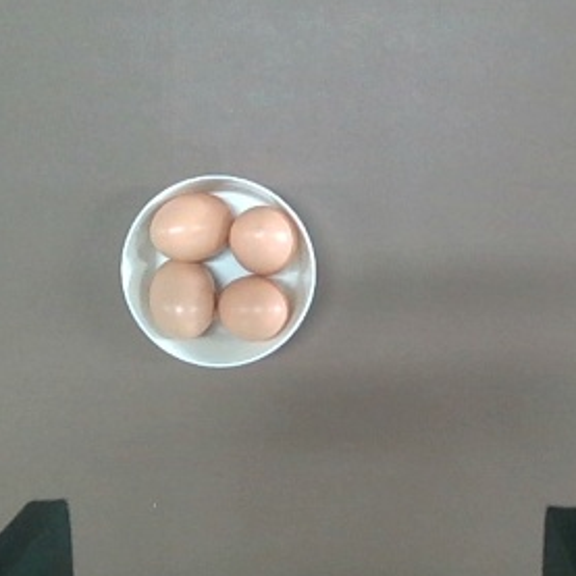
(1) What does the bowl measure across? No need to be exact.
Solution: From the image, the width of the bowl is estimated at 12 centimetres.
(2) More than 3 centimetres wide: is that true of the orange-brown egg located at (x=181, y=296)?
Solution: Yes.
